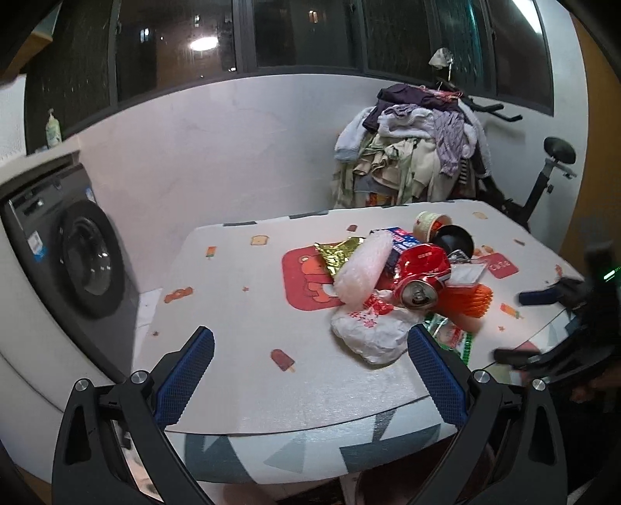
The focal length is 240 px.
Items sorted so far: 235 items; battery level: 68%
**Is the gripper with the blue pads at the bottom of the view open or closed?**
Open

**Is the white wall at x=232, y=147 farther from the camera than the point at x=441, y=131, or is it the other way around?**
the white wall at x=232, y=147

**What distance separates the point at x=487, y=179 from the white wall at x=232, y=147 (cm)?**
139.1 centimetres

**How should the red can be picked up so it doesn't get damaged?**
Grip it gently around its sides

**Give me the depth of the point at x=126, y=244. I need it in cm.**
99.7 centimetres

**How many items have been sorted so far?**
235 items

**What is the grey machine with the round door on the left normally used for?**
Washing clothes

